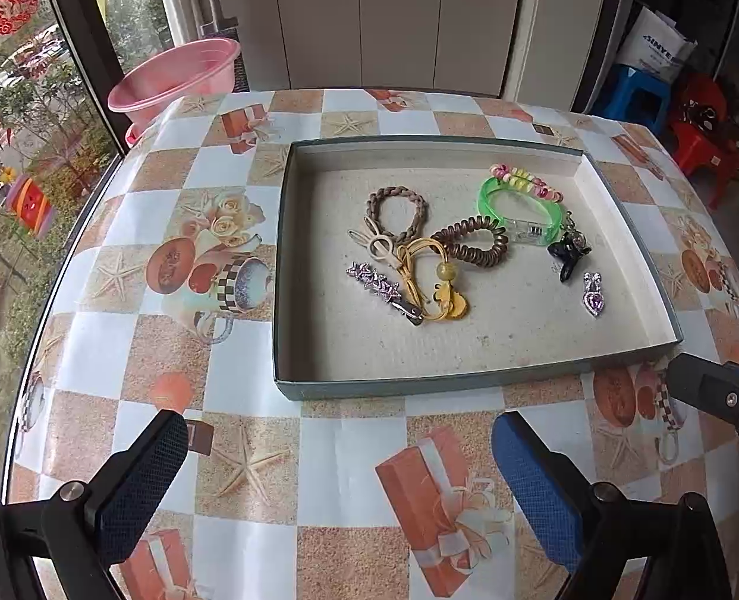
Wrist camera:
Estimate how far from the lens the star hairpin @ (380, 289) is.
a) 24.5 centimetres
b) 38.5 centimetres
a) 24.5 centimetres
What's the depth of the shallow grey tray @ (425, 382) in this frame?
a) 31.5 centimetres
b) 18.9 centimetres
b) 18.9 centimetres
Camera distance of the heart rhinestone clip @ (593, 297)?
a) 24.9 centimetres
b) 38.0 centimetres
a) 24.9 centimetres
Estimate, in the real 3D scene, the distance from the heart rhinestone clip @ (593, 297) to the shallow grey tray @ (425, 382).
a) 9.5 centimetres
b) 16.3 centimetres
b) 16.3 centimetres
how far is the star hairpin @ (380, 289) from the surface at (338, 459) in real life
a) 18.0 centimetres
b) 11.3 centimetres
b) 11.3 centimetres
